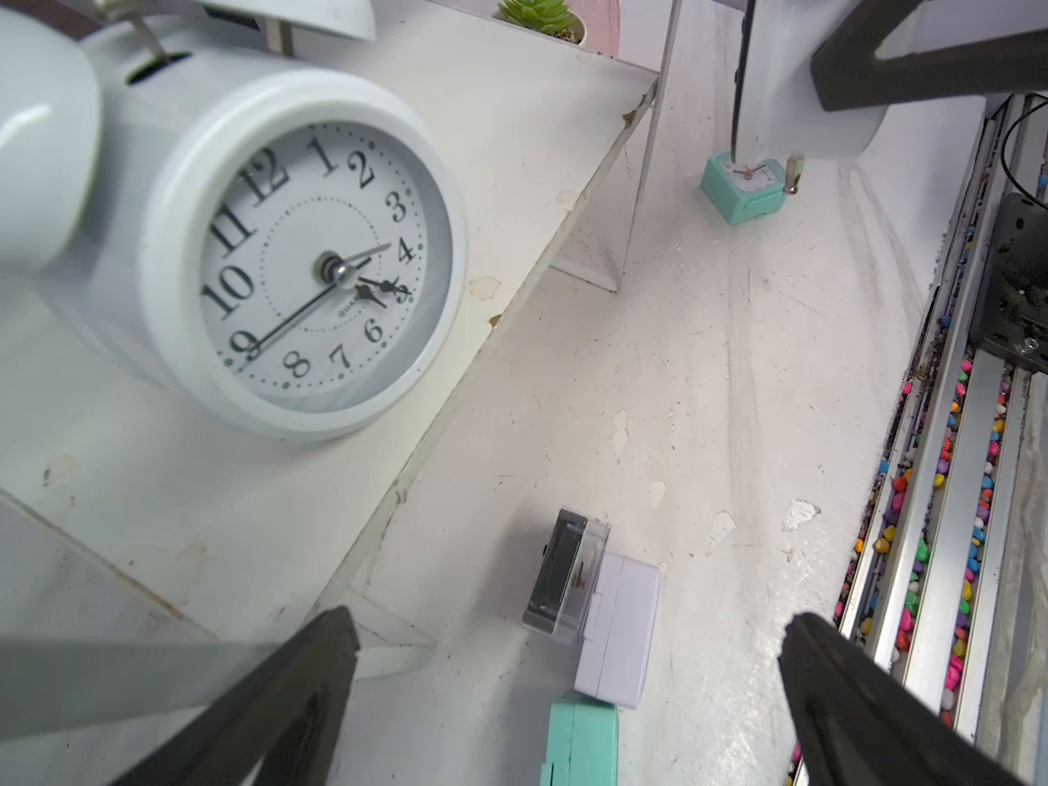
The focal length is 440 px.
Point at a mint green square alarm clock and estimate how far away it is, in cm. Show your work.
Pixel: (748, 194)
Opposite edges: (701, 182), (784, 197)
Apparent span = √((784 − 701)² + (197 − 182)²) = 84 px
Actual span ≈ 7.8 cm
Distance from the camera = focal length × actual span ÷ apparent span = 440 × 7.8 ÷ 84 = 40.9 cm
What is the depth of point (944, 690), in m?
0.261
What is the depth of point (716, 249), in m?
0.410
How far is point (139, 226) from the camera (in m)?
0.075
